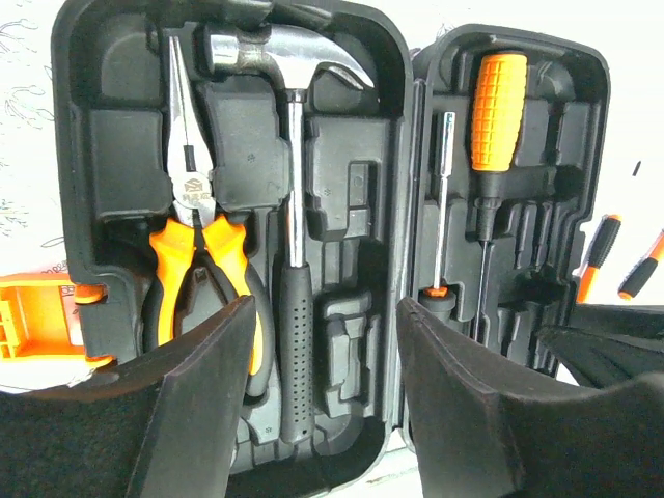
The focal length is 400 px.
Question: How far is the pliers at (193,189) from my fingertips? [cm]
Answer: 7.4 cm

